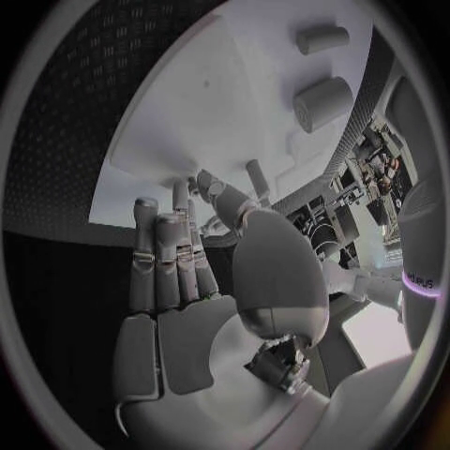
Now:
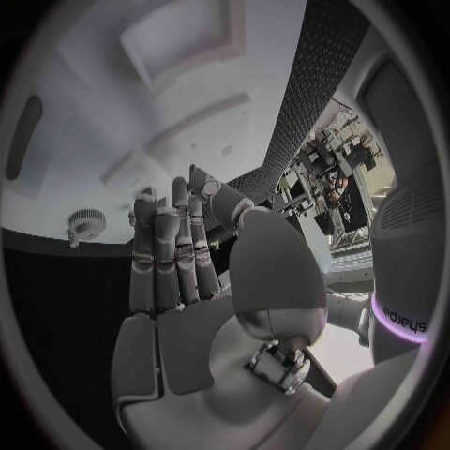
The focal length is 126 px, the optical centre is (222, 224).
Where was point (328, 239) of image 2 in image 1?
[381, 230]
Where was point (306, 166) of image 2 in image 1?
[354, 151]
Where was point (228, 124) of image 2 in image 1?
[312, 161]
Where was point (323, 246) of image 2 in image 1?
[376, 237]
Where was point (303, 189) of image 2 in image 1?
[353, 177]
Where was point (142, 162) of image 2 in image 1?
[270, 183]
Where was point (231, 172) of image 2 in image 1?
[305, 181]
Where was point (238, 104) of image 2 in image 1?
[318, 153]
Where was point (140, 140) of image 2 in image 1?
[275, 174]
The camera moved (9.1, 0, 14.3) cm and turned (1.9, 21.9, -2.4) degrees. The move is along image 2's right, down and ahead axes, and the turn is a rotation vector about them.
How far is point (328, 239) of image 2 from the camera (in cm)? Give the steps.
Match in image 1: (381, 230)
Lens distortion: too large to triangulate
Depth by eye ~ 261.5 cm
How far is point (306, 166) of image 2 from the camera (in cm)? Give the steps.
Match in image 1: (354, 151)
Lens distortion: too large to triangulate
Depth by eye ~ 205.2 cm
